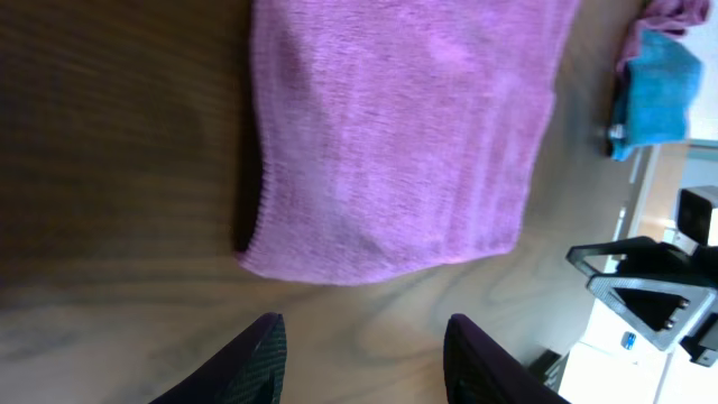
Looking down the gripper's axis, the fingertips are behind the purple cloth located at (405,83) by 13.2 cm.
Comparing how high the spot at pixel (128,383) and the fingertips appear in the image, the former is lower.
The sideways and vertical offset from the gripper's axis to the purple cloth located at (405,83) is 2.4 cm to the right and 4.4 cm up.
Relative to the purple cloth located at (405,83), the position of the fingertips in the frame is lower.
